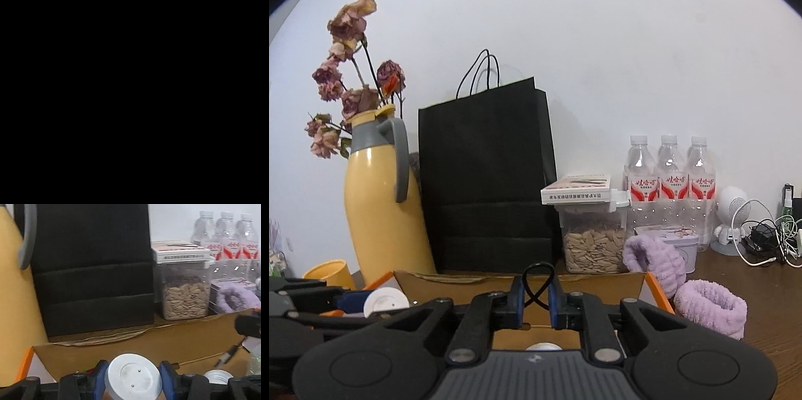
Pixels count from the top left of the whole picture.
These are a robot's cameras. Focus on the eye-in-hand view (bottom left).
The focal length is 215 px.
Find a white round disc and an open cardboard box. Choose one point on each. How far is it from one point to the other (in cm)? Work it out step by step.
White round disc: pixel (133, 379), depth ≈ 13.4 cm
Open cardboard box: pixel (136, 348), depth ≈ 27.3 cm
Offset across the image ≈ 0.3 cm
Depth offset = 27.3 - 13.4 = 13.9 cm
Distance = sqrt(offset across the image^2 + depth offset^2) = sqrt(0.3^2 + 13.9^2) = 13.9 cm
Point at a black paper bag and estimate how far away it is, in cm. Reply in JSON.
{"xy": [93, 250], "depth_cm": 37.7}
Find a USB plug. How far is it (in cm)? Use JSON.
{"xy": [225, 358], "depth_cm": 30.3}
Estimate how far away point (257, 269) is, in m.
0.529
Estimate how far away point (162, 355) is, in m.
0.288
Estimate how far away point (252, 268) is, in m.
0.515
